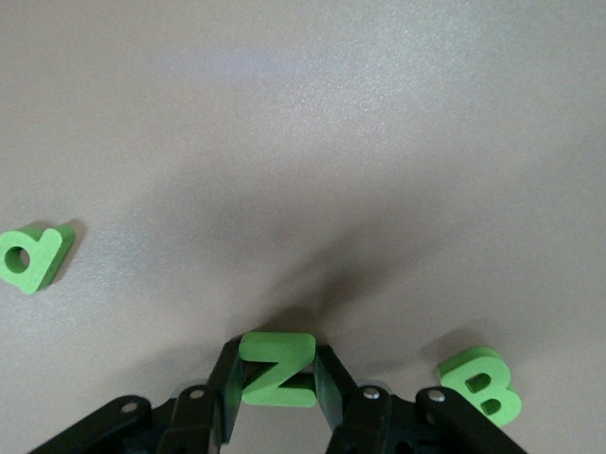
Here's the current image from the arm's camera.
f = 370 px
The point at 137,130 is at a depth of 14.0cm.
Given the point at 368,399 and the point at 39,273, the farther one from the lens is the point at 39,273.
The z-distance from the camera to the point at 307,121 is 13.4cm.
Looking through the camera, the point at 511,161 is about 13.1cm away.
The point at 350,14 has a depth from the camera of 12.5cm.
Relative to the camera, the point at 133,41 sits at a depth of 13.3cm.
